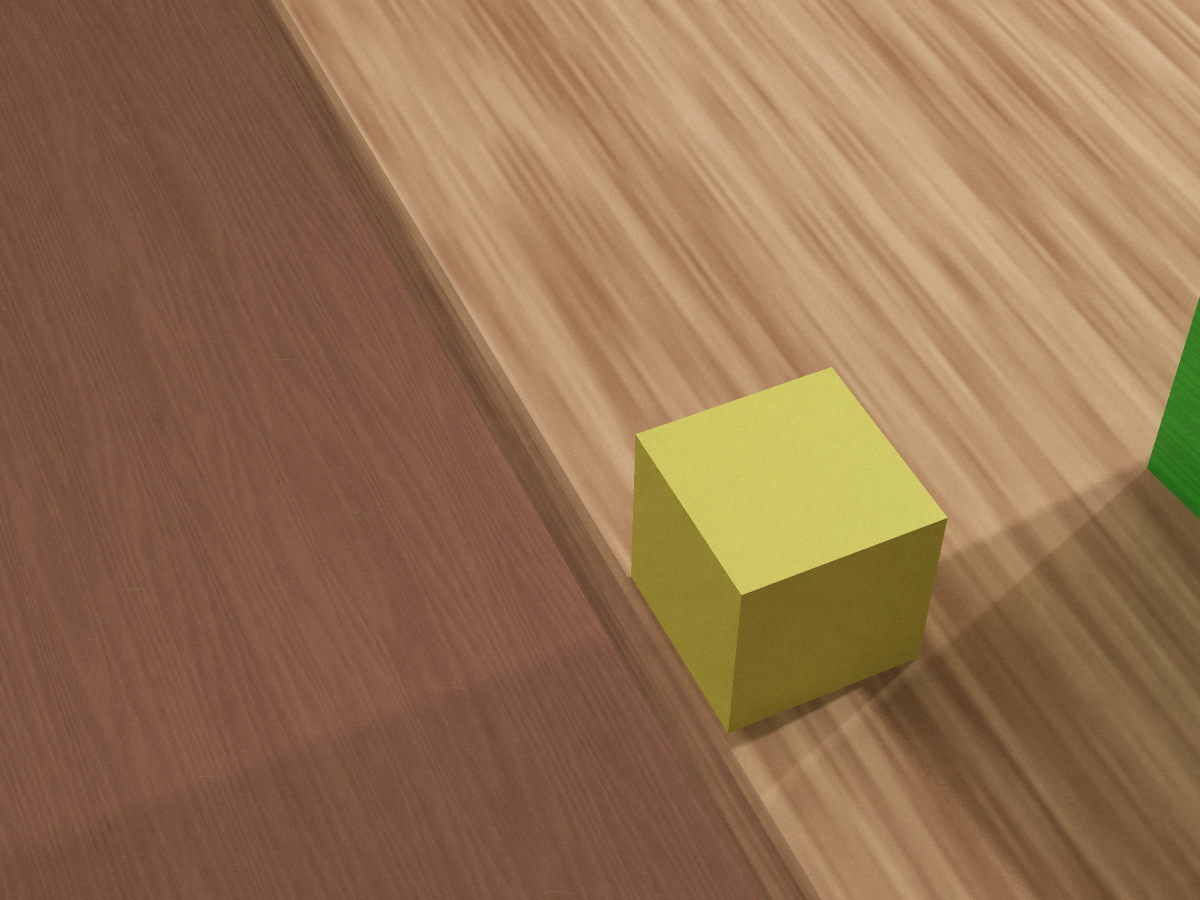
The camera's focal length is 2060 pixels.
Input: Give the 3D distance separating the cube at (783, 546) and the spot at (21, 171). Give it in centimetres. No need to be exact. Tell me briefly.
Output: Estimated: 163 cm.
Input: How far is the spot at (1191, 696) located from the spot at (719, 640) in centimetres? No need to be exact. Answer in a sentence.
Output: My estimate is 11 cm.
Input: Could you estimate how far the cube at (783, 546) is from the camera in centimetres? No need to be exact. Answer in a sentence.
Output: I'd estimate 42 cm.
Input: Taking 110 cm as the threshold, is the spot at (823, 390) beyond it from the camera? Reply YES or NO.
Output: NO
